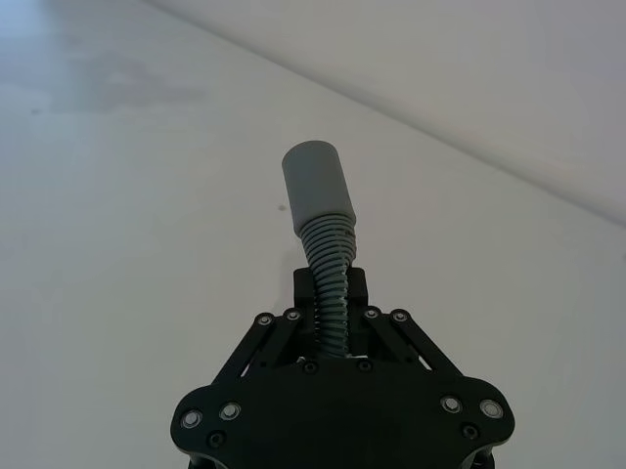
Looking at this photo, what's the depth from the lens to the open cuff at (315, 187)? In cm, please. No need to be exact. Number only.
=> 17
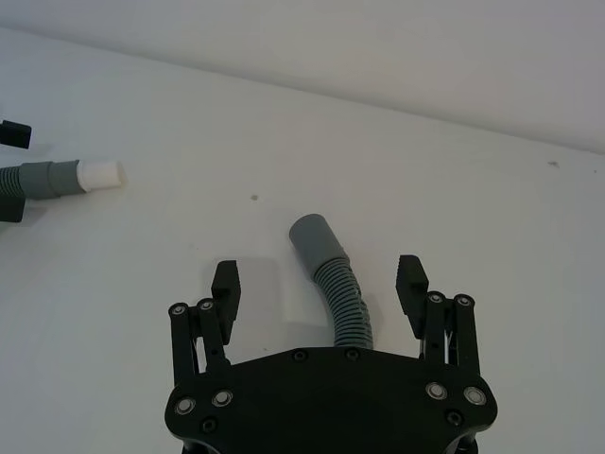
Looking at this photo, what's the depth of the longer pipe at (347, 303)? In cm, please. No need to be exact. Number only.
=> 20
